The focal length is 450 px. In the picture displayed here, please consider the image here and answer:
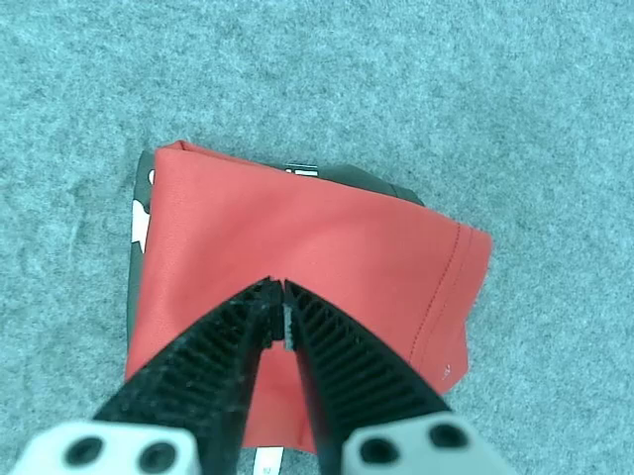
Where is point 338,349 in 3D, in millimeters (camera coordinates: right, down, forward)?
(6, 27, 104)

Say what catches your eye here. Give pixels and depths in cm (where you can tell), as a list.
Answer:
- folded red shirt (296,237): 22.3 cm
- folded dark shirt (341,176)

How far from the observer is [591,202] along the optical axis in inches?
12.77

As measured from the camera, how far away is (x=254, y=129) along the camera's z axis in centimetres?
26.0

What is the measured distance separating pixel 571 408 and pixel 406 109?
250 mm

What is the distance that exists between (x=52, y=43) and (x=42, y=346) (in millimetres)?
160

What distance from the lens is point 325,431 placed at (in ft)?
0.28

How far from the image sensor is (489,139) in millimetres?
300

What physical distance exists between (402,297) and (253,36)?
168 mm

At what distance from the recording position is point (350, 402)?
0.291 feet

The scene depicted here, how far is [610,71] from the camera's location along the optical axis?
12.60 inches

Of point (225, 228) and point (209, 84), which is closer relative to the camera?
point (225, 228)

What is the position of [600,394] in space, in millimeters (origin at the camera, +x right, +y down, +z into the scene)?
(218, 123, 338)

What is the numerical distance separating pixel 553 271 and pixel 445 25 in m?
0.18

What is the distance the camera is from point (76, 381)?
0.25 m

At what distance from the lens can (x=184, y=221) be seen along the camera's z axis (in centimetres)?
20.9

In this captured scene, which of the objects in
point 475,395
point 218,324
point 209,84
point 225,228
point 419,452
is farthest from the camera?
point 475,395

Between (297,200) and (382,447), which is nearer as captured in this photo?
(382,447)
